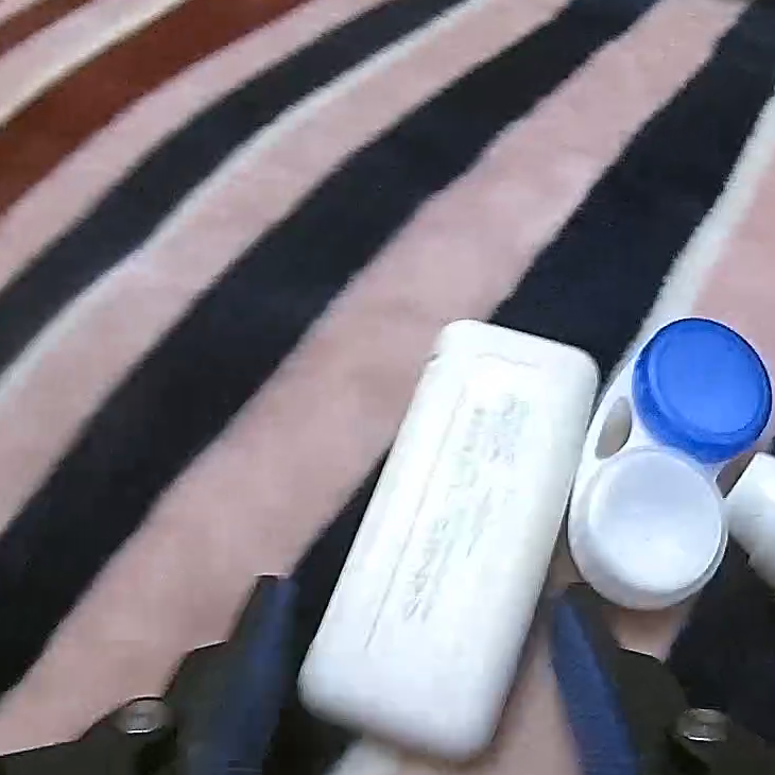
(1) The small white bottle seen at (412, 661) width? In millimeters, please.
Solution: I'd say 34 mm.
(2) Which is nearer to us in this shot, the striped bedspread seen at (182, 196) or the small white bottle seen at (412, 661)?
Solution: Closer: the small white bottle
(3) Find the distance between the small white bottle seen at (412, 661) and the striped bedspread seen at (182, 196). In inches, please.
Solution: 6.1 in or so.
